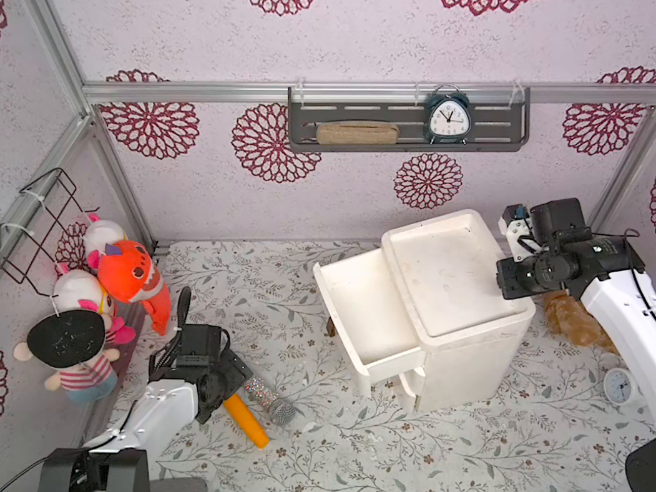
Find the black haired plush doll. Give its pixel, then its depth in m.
(70, 341), 0.777 m
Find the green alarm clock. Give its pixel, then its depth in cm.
(449, 117), 91.5 cm
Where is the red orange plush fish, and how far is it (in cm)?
(128, 273), 91.1 cm
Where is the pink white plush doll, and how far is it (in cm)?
(82, 290), 87.4 cm
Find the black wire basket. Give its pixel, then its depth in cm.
(30, 250), 77.3 cm
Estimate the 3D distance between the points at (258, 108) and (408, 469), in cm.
79.6
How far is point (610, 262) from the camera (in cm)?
55.0
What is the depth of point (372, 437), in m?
0.903
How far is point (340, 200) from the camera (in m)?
1.188
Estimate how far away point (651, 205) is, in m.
1.047
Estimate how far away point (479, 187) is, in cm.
116.4
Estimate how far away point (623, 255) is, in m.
0.556
